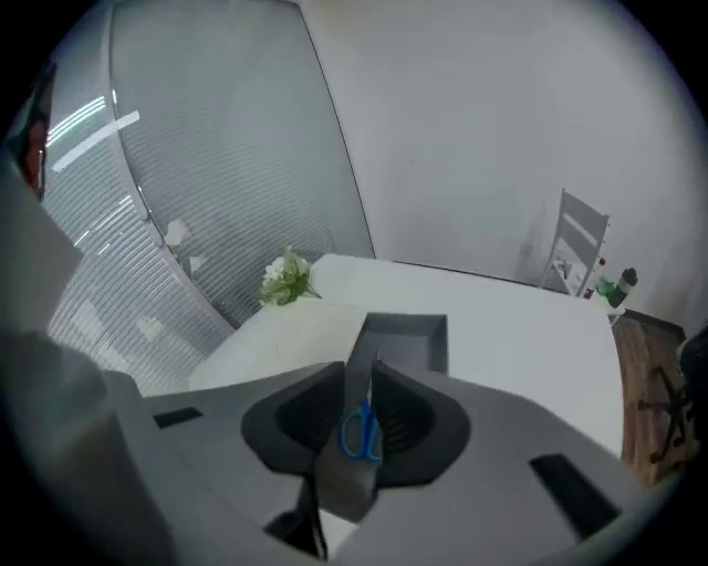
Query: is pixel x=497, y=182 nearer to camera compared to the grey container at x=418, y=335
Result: nope
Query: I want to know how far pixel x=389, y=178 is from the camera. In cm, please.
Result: 100.1 cm
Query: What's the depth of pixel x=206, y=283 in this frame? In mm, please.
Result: 524 mm
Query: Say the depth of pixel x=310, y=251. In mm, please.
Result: 913 mm
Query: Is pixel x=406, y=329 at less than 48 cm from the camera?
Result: yep
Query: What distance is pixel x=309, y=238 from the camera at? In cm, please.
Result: 88.3 cm
